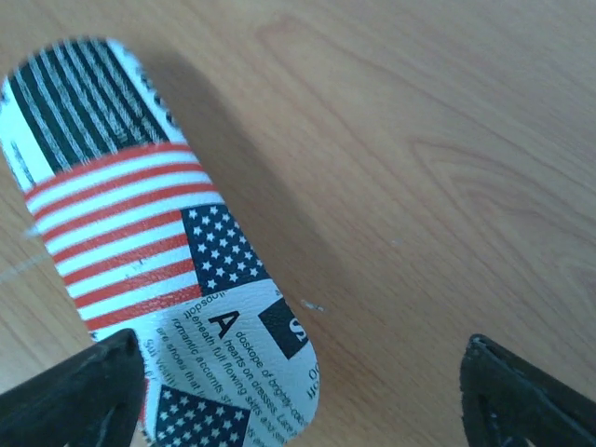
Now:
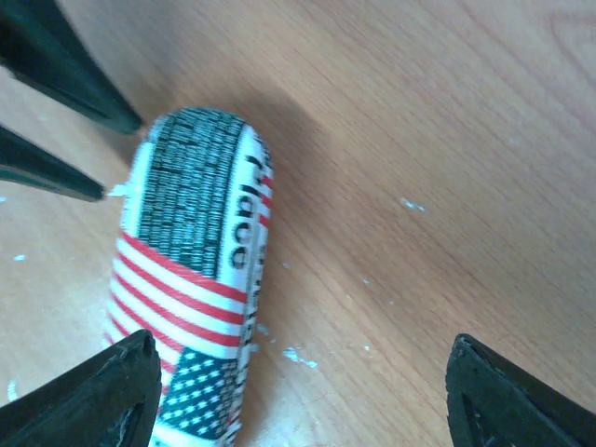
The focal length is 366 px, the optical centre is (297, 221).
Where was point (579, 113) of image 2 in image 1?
[442, 219]
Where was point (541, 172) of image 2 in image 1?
[421, 270]
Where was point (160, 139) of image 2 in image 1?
moved
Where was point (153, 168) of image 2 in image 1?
moved
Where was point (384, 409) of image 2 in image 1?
out of view
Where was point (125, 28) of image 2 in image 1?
out of view
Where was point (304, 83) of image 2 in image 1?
hidden
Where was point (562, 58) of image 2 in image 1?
[424, 173]
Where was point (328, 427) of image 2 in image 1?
out of view
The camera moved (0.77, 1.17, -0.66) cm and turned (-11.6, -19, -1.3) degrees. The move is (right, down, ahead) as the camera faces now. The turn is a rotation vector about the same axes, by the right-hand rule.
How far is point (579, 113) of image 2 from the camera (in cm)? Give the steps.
Same point in image 1: (442, 219)
Lens distortion: small
With the camera's turn undone = (442, 219) rotated by (11.6, 19, 1.3) degrees = (618, 140)
Parallax in x = 618 − 579 = 39 px
Pixels from centre = 618 − 297 = 321 px
Depth = (focal length × move right − pixels from centre × move ahead) / parallax = (366 × 0.77 − 321 × (-0.66)) / 39 = (281.82 − (-211.86)) / 39 = 493.68 / 39 = 12.7 cm
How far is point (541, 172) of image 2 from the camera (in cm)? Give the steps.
Same point in image 1: (421, 270)
Lens distortion: small
With the camera's turn undone = (421, 270) rotated by (11.6, 19, 1.3) degrees = (578, 202)
Parallax in x = 578 − 541 = 37 px
Pixels from centre = 578 − 297 = 281 px
Depth = (focal length × move right − pixels from centre × move ahead) / parallax = (366 × 0.77 − 281 × (-0.66)) / 37 = (281.82 − (-185.46)) / 37 = 467.28 / 37 = 12.6 cm
